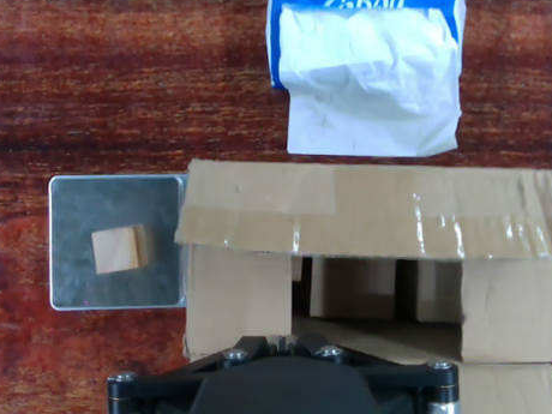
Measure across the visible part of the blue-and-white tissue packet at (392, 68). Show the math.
Actual size ~ 14.1 cm
Edges: (270, 68), (460, 68)
Apparent size = 460 - 270 = 190 px
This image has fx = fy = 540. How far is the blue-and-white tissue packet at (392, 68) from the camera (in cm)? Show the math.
Distance = focal length * actual size / apparent size = 540 * 14.1 / 190 = 40.1 cm
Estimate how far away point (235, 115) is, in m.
0.450
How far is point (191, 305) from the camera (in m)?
0.305
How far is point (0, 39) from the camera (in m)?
0.447
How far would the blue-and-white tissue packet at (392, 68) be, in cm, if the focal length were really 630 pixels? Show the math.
Distance = focal length * actual size / apparent size = 630 * 14.1 / 190 = 46.8 cm
